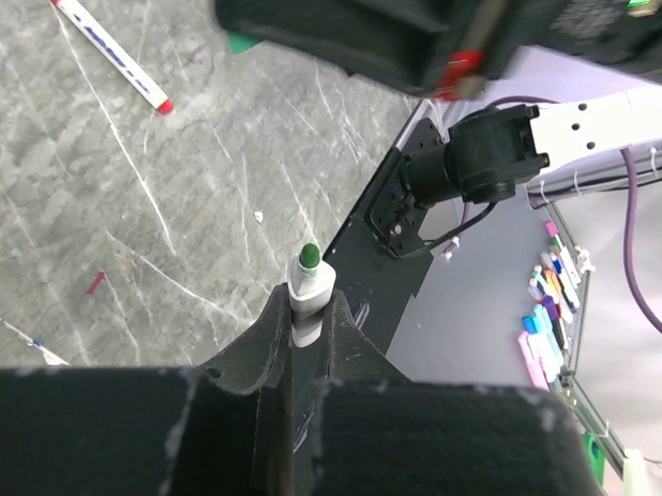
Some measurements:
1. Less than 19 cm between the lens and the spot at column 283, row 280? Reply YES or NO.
NO
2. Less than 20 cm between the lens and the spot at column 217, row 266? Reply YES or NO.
NO
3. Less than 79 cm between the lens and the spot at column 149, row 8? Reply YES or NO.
YES
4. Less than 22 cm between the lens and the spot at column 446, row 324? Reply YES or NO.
NO
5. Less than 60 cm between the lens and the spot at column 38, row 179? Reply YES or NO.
YES
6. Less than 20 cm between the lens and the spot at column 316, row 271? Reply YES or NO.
YES
